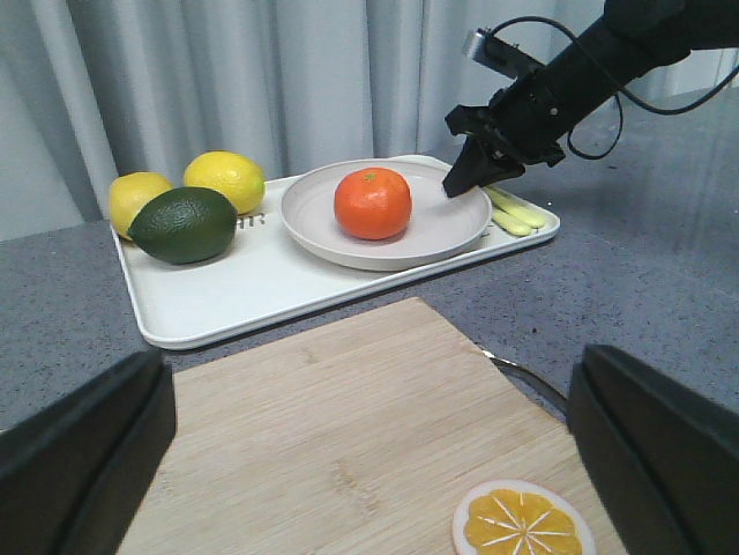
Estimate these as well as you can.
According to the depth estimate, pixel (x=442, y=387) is 33 centimetres from the camera.
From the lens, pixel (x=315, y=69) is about 63 centimetres away.
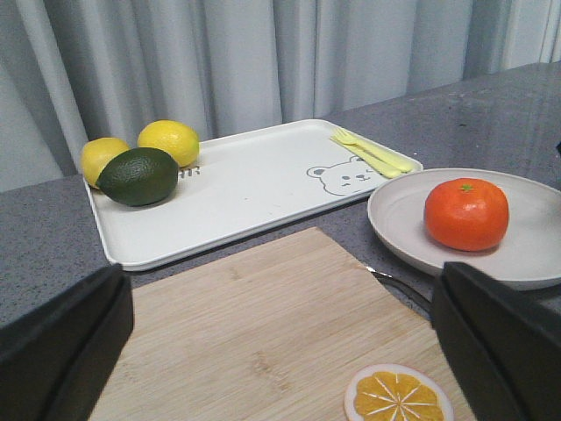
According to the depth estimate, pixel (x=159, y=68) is 62 centimetres from the camera.
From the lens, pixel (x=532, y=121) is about 71 centimetres away.
